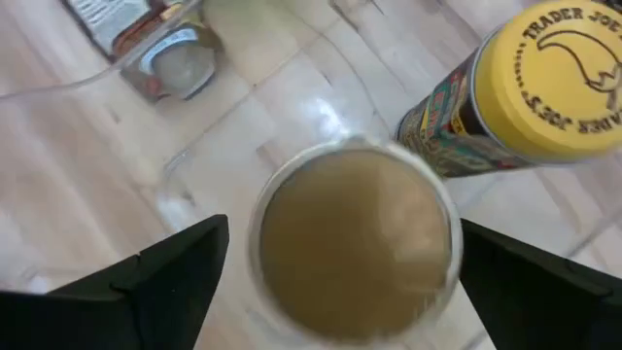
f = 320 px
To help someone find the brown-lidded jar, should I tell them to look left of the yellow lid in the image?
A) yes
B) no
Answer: A
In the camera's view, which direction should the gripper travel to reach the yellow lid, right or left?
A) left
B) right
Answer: B
